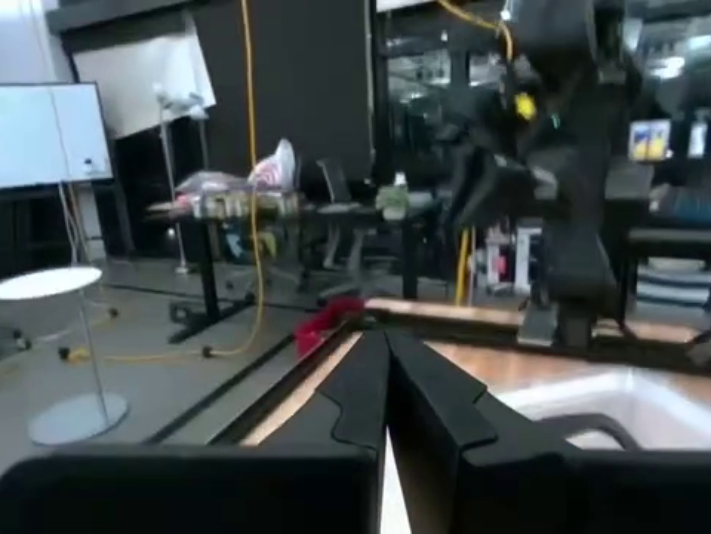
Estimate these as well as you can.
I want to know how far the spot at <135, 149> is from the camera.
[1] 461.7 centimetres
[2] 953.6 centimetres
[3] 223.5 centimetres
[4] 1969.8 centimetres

1

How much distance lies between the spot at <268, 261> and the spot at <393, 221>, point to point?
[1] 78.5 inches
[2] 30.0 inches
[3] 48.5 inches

1

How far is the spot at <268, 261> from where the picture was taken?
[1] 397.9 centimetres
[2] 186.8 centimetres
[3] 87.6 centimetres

1

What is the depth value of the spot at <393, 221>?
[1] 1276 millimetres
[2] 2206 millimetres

2

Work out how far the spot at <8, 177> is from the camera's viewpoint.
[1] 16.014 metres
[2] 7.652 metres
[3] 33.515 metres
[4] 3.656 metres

4

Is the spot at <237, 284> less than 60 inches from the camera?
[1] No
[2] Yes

1

